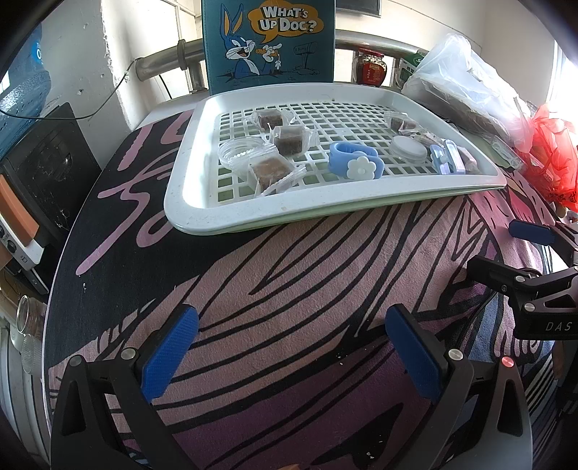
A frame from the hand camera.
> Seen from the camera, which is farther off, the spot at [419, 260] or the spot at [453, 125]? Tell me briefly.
The spot at [453, 125] is the more distant one.
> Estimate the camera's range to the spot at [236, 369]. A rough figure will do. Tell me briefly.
4 inches or so.
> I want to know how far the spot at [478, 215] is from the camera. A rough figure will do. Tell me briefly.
The spot at [478, 215] sits about 6 inches away.
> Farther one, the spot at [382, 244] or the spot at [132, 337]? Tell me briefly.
The more distant is the spot at [382, 244].
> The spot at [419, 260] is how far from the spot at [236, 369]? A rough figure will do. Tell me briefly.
5 inches or so.
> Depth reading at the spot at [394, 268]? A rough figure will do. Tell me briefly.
Roughly 5 inches.
